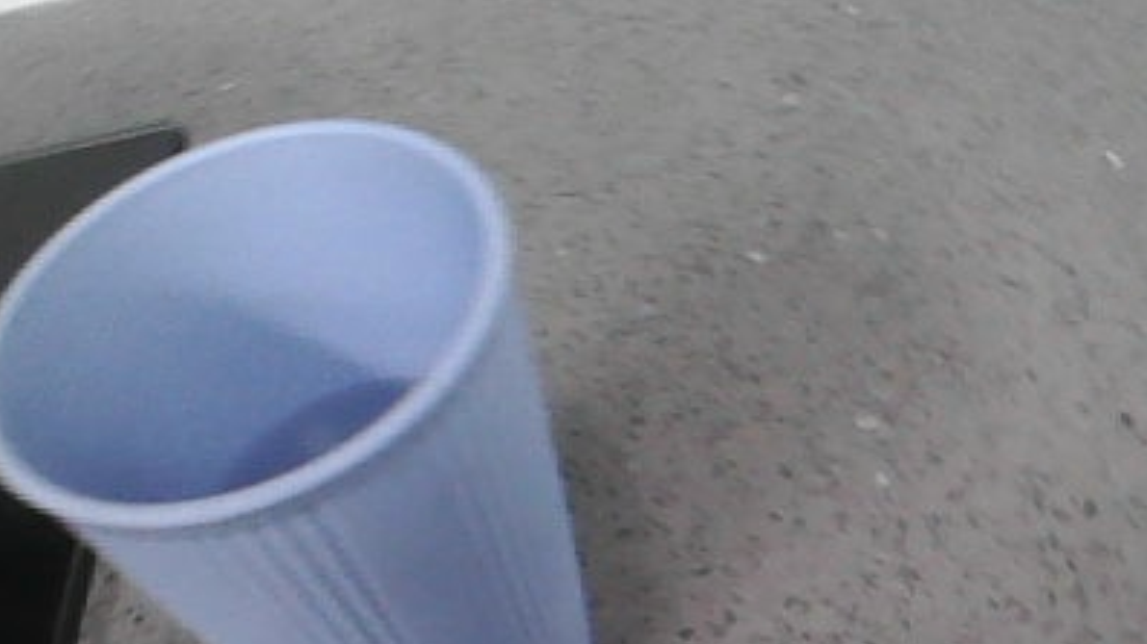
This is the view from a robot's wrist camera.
1. The pale blue ribbed cup: how wide? Use m. Format: JSON
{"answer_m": 0.106}
